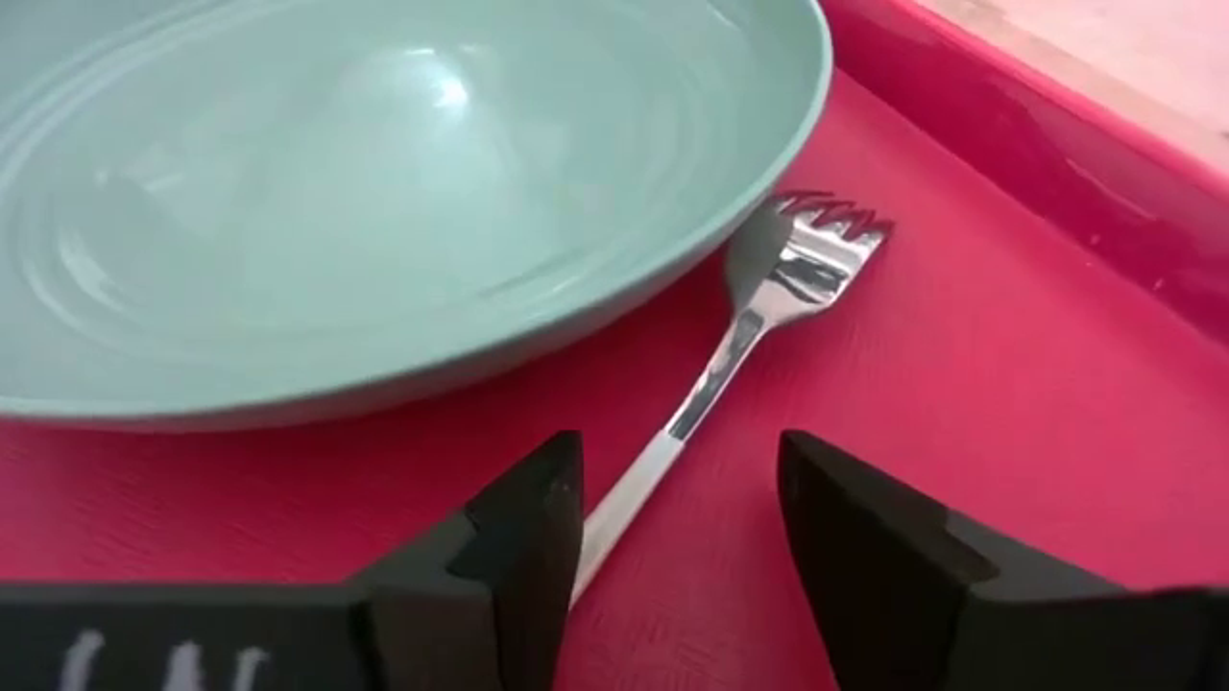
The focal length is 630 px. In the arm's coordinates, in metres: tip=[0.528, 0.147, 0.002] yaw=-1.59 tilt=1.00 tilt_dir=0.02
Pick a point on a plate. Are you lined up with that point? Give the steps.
Plate: pixel (365, 173)
Spot straight below the gripper: (677, 461)
Gap right in the picture ≈ -0.078 m
Gap up in the picture ≈ 0.085 m
Picture right, in the arm's axes = (cos(yaw), sin(yaw)) = (cos(-1.59), sin(-1.59)) = (-0.019, -1.000)
Picture up, in the arm's axes = (-sin(yaw), cos(yaw)) = (1.000, -0.019)
Move = gap right × picture right + gap up × picture up = -0.078 × (-0.019, -1.000) + 0.085 × (1.000, -0.019) = (0.086, 0.076) m
New position = tip + move = (0.528, 0.147) + (0.086, 0.076) = (0.614, 0.223) m
Length of the move = √(0.086² + 0.076²) = 0.115 m
Lined up (within 0.02 m)? 0.115 ≥ 0.02, so no
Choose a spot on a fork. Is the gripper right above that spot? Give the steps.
Fork: pixel (740, 346)
Spot straight below the gripper: (677, 461)
Gap right in the picture ≈ 0.014 m
Gap up in the picture ≈ 0.021 m
Picture right, in the arm's axes = (cos(yaw), sin(yaw)) = (cos(-1.59), sin(-1.59)) = (-0.019, -1.000)
Picture up, in the arm's axes = (-sin(yaw), cos(yaw)) = (1.000, -0.019)
Move = gap right × picture right + gap up × picture up = 0.014 × (-0.019, -1.000) + 0.021 × (1.000, -0.019) = (0.021, -0.014) m
New position = tip + move = (0.528, 0.147) + (0.021, -0.014) = (0.549, 0.133) m
Length of the move = √(0.021² + (-0.014)²) = 0.025 m
Lined up (within 0.02 m)? 0.025 ≥ 0.02, so no
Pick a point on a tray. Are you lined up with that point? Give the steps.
Tray: pixel (999, 365)
Spot straight below the gripper: (677, 461)
Gap right in the picture ≈ 0.065 m
Gap up in the picture ≈ 0.021 m
Picture right, in the arm's axes = (cos(yaw), sin(yaw)) = (cos(-1.59), sin(-1.59)) = (-0.019, -1.000)
Picture up, in the arm's axes = (-sin(yaw), cos(yaw)) = (1.000, -0.019)
Move = gap right × picture right + gap up × picture up = 0.065 × (-0.019, -1.000) + 0.021 × (1.000, -0.019) = (0.020, -0.065) m
New position = tip + move = (0.528, 0.147) + (0.020, -0.065) = (0.548, 0.082) m
Length of the move = √(0.020² + (-0.065)²) = 0.068 m
Lined up (within 0.02 m)? 0.068 ≥ 0.02, so no
